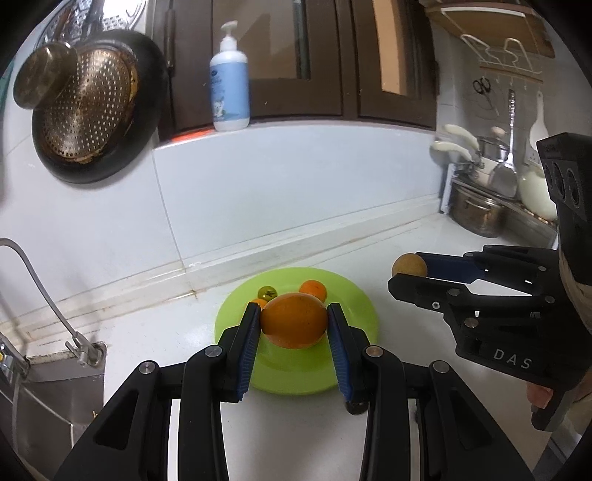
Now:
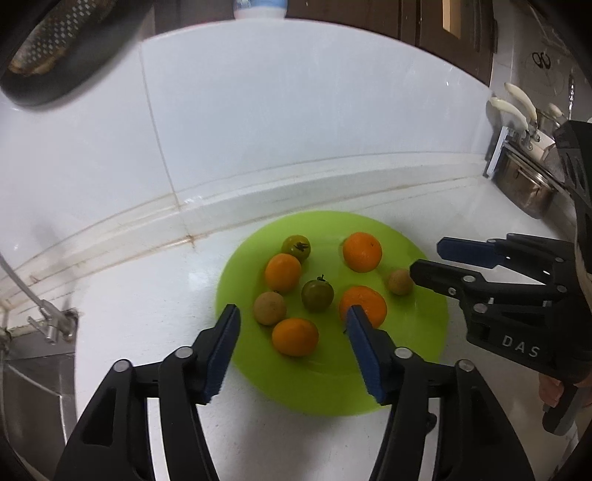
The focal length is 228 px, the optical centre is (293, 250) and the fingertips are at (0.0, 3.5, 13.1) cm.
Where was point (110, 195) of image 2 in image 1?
[133, 259]
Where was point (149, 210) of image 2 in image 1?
[162, 271]
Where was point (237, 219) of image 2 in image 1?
[226, 278]
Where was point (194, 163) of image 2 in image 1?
[194, 239]
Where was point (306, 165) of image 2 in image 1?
[272, 236]
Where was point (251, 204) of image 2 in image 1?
[235, 267]
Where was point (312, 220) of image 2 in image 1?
[279, 275]
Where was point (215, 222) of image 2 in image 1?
[210, 280]
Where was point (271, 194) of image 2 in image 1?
[249, 259]
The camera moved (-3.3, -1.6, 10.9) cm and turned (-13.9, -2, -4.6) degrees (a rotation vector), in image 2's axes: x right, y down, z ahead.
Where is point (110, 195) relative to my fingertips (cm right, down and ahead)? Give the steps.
In image 1: (133, 259)
Lens distortion: too large to triangulate
Estimated depth ≈ 19.7 cm
Right of the camera ≈ -21.4 cm
Down from the camera ≈ -6.4 cm
Offset = (right, down, depth) − fingertips = (-21.4, -6.4, 19.7) − (0.0, 3.5, 13.1) = (-21.4, -9.9, 6.6) cm
Would closing now pinch that exact spot? no
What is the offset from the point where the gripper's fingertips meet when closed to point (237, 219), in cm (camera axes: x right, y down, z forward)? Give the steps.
In image 1: (226, 278)
Lens distortion: small
Without the rotation = (226, 278) rotated by (13.9, 2, 4.6) degrees = (235, 217)
Disparity in x = 235 − 237 = -2 px, too small to triangulate
Estimated depth ≈ 28.1 cm
Right of the camera ≈ -7.1 cm
Down from the camera ≈ -4.0 cm
Offset = (right, down, depth) − fingertips = (-7.1, -4.0, 28.1) − (0.0, 3.5, 13.1) = (-7.1, -7.5, 15.0) cm
Would closing now pinch that exact spot? no
